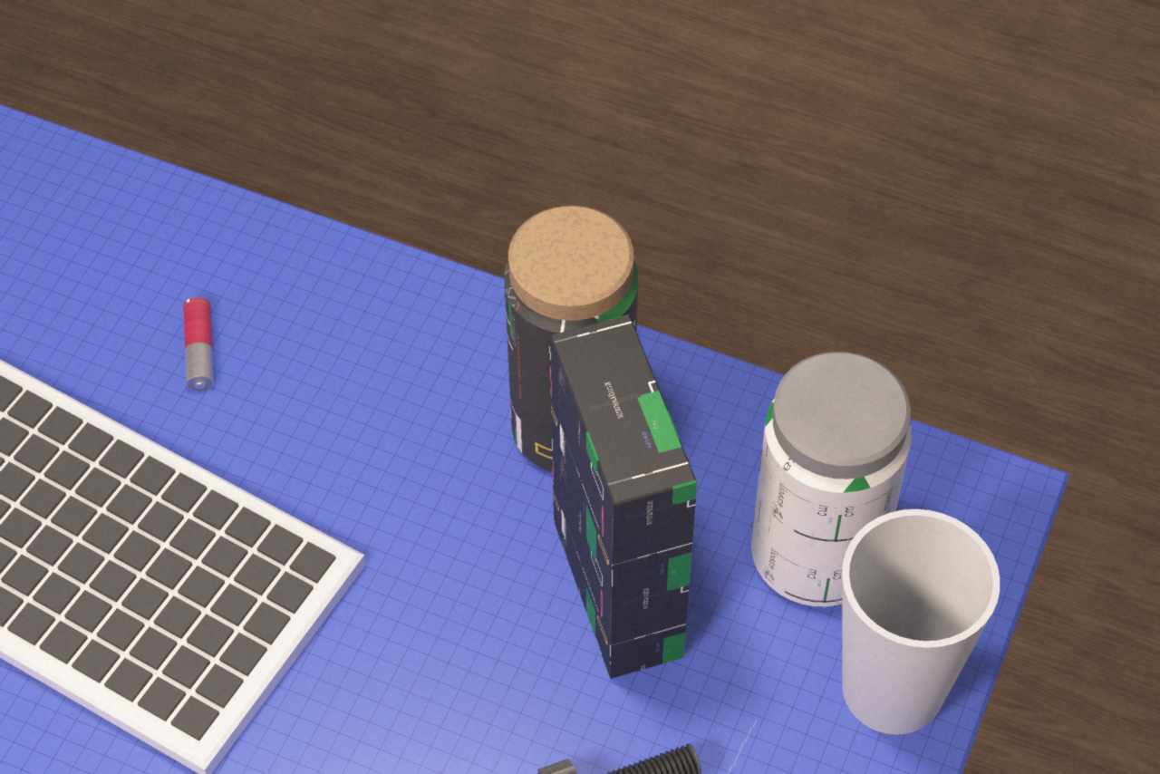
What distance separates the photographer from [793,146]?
212.9 centimetres

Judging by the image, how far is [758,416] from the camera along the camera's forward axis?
116.0 centimetres

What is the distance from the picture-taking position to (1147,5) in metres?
2.225

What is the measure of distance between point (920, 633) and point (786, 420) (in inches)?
5.47

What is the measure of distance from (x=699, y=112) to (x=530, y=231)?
1.136 meters

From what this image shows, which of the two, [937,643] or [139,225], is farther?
[139,225]

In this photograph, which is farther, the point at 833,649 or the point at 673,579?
the point at 833,649

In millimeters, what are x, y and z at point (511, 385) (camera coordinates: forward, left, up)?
(1105, 33, 1)

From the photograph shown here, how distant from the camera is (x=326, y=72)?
7.154 ft

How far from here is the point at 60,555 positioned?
3.601ft

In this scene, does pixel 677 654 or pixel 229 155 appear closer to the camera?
pixel 677 654

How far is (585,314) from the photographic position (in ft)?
3.364

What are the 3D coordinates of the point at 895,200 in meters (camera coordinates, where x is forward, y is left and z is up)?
(2.093, -0.289, 0.170)

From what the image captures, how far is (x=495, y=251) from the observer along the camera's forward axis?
6.765 feet

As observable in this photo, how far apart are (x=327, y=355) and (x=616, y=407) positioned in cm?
25.7

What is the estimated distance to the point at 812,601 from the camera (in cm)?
108.9

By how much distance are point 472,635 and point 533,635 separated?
2.9 centimetres
